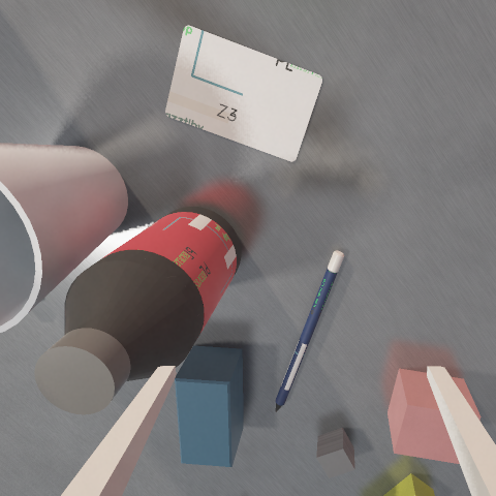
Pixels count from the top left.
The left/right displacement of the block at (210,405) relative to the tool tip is 2.5 inches left.
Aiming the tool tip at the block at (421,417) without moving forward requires 3.0 inches right and 4.3 inches down.
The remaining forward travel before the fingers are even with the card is 5.9 inches.
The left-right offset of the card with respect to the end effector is 1.5 inches left.
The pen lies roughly 6.1 inches from the fingertips.
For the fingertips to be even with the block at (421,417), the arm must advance 4.1 inches.
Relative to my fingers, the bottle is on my left.
